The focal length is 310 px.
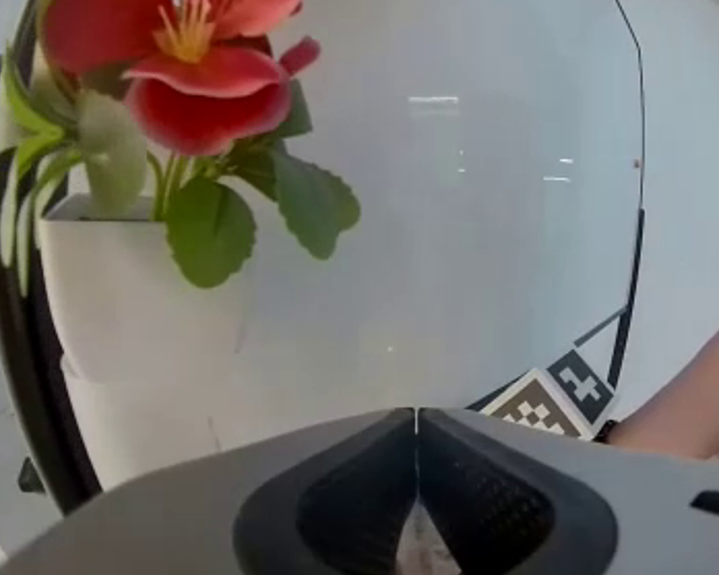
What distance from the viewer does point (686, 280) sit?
0.896 meters

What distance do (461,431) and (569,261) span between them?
1.672ft

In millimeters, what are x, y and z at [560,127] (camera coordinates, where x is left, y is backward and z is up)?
(-296, -366, 242)

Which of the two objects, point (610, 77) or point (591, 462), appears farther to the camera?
point (610, 77)

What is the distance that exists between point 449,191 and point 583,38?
49.9 centimetres

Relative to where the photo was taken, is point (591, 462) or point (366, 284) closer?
point (591, 462)

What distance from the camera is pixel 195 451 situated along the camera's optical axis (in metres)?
0.191

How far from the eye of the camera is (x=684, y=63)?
0.720 m

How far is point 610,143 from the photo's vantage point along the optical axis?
0.506 metres

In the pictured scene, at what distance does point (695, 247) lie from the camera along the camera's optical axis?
86.7cm

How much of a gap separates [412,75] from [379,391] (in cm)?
27.2

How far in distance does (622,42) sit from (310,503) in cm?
111.6

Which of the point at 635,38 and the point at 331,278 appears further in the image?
the point at 635,38

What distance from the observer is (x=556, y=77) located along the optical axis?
13.28 inches

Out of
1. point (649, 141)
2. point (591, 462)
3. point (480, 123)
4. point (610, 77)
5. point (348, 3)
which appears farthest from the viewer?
point (649, 141)

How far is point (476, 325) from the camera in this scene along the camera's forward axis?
33.8 cm

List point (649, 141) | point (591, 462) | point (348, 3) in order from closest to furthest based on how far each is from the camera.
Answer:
point (591, 462), point (348, 3), point (649, 141)

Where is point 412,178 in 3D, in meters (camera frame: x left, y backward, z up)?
(-0.042, -0.246, 0.090)

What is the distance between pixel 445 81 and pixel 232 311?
254 mm

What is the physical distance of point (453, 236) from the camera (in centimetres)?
28.9

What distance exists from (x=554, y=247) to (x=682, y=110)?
4.397ft

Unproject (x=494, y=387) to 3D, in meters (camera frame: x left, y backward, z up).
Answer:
(-0.180, -0.393, -0.142)

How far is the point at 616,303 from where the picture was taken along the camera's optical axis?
72.4cm
